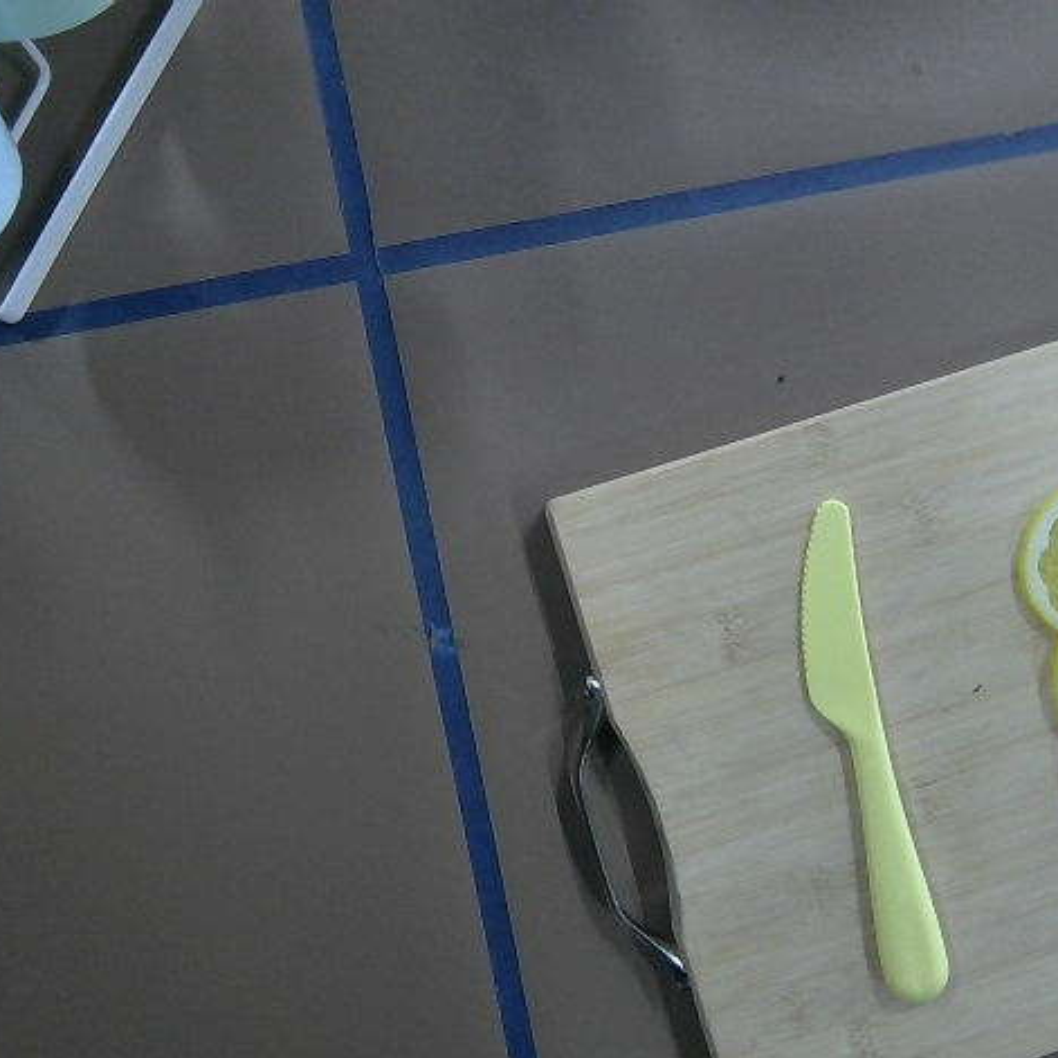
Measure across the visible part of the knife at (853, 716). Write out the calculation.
Actual span ≈ 16.8 cm
Endpoints: (811, 525), (917, 1004)
Apparent span = sqrt((917 - 811)^2 + (1004 - 525)^2) = 491 px
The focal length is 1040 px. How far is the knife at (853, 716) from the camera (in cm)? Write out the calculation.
Distance from the camera = focal length * actual span / apparent span = 1040 * 16.8 / 491 = 35.6 cm
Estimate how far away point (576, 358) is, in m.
0.367
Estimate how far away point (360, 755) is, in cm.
36.4
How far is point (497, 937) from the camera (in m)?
0.366
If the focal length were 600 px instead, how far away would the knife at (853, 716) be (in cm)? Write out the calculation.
Distance from the camera = focal length * actual span / apparent span = 600 * 16.8 / 491 = 20.5 cm
